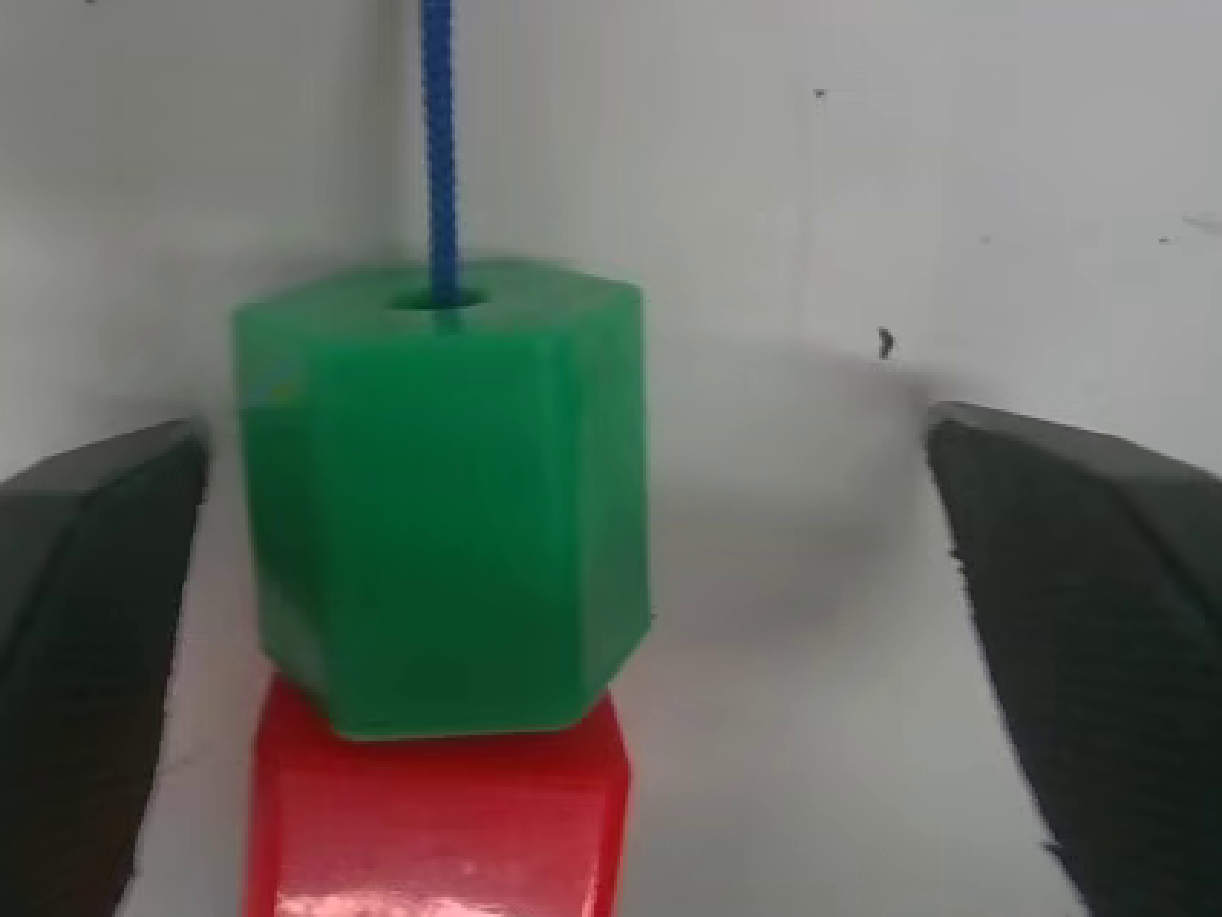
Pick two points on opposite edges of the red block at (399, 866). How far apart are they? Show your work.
Physical span: about 3.0 cm
Opposite edges: (248, 858), (616, 878)
Apparent span = sqrt((616 - 248)^2 + (878 - 858)^2) = 369 px
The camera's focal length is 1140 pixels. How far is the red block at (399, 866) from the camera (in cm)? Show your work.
Depth = focal length * physical span / apparent span = 1140 * 3.0 / 369 = 9.3 cm
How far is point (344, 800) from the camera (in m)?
0.09
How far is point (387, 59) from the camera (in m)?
0.10
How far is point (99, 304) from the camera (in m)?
0.11
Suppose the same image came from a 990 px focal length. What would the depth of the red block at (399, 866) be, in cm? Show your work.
Depth = focal length * physical span / apparent span = 990 * 3.0 / 369 = 8.0 cm
